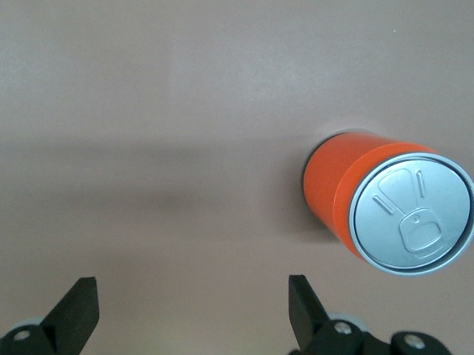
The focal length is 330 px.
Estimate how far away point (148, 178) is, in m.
0.62
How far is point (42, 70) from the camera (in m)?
0.59
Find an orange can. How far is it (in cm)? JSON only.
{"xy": [398, 202], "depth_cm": 40.3}
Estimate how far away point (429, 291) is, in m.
0.65
